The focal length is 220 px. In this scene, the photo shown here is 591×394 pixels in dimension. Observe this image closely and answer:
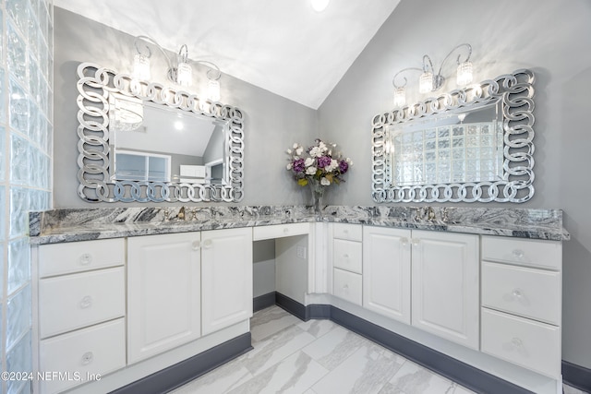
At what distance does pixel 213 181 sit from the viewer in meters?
1.91

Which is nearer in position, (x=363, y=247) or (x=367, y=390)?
(x=367, y=390)

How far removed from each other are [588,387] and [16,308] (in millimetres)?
2791

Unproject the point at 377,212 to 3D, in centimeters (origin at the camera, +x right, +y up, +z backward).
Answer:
(78, -15, -209)

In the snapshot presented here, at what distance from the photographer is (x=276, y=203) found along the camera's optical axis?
7.77 feet

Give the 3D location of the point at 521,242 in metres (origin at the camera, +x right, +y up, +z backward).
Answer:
(1.16, -0.23, -1.13)

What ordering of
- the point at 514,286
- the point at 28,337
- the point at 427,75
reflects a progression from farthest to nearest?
1. the point at 427,75
2. the point at 514,286
3. the point at 28,337

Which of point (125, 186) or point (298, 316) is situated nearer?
point (125, 186)

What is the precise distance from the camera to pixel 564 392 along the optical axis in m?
1.25

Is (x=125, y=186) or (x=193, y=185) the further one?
(x=193, y=185)

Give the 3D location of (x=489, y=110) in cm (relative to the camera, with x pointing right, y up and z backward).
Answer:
(139, 62, -157)

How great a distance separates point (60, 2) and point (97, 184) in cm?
109

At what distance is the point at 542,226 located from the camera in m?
1.33

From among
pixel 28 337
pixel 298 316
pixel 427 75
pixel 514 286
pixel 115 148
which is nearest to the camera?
pixel 28 337

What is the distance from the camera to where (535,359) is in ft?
3.57

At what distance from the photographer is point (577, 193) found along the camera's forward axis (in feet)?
4.23

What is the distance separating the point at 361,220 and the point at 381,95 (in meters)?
1.27

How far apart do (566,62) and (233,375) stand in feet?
9.23

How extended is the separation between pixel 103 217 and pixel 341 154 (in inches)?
84.1

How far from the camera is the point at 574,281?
130 cm

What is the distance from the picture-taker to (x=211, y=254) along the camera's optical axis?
1424mm

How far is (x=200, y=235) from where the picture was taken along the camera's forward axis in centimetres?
138

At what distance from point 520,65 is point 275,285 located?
8.85 ft
